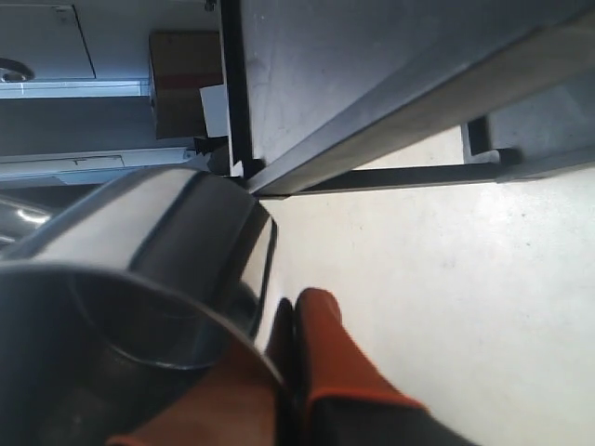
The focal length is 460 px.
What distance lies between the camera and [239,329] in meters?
0.089

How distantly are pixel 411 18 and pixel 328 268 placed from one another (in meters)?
0.538

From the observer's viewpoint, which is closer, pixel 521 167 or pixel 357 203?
pixel 521 167

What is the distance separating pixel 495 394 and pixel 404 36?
1.046ft

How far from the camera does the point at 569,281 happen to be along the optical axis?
0.831 feet

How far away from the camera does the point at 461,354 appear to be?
1.154 feet

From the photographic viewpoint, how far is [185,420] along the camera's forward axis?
2.49 inches

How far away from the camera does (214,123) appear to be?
1.672m

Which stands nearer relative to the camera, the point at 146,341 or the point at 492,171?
the point at 146,341

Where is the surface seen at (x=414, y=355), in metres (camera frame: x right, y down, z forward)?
(0.107, 0.137, 0.417)

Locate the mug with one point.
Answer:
(159, 233)

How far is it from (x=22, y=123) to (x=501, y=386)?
267.8cm

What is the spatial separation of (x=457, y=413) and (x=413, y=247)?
0.134m

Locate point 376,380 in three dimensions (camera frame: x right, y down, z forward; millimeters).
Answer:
(13, 29, 77)

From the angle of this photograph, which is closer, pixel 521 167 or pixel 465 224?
pixel 521 167

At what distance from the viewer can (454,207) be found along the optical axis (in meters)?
0.340

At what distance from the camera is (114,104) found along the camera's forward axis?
2496 mm

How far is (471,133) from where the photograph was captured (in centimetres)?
30.1
